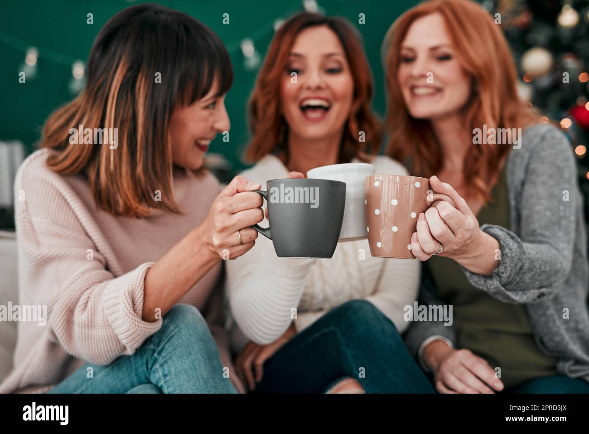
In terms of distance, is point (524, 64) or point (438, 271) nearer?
point (438, 271)

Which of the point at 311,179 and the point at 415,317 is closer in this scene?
the point at 311,179

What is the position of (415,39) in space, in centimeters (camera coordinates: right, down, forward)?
(30, -44, 124)

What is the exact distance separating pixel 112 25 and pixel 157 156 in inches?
10.6

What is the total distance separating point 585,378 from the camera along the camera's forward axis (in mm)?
1053

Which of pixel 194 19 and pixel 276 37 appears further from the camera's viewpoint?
pixel 276 37

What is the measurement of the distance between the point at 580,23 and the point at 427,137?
1.00 metres

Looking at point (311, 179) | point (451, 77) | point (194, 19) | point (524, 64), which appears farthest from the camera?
point (524, 64)

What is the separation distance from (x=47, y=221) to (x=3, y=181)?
953 millimetres

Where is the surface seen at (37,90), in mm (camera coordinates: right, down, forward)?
(-948, -465, 1862)

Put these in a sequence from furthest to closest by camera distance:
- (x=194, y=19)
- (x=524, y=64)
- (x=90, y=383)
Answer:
(x=524, y=64) → (x=194, y=19) → (x=90, y=383)

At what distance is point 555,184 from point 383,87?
40.7 inches

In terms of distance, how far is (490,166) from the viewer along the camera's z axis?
1.20 meters

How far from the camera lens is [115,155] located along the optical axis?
3.20 feet

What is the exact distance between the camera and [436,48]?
121 cm

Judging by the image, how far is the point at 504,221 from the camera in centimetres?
114

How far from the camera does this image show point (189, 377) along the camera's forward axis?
805 millimetres

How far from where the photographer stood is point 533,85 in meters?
1.88

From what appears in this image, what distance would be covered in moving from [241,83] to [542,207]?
79 cm

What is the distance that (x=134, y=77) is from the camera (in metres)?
0.97

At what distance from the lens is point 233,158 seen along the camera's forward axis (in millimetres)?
1673

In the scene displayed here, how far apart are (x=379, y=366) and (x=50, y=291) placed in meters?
0.61

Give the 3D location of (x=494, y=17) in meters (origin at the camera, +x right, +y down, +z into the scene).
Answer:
(0.69, -0.69, 1.75)
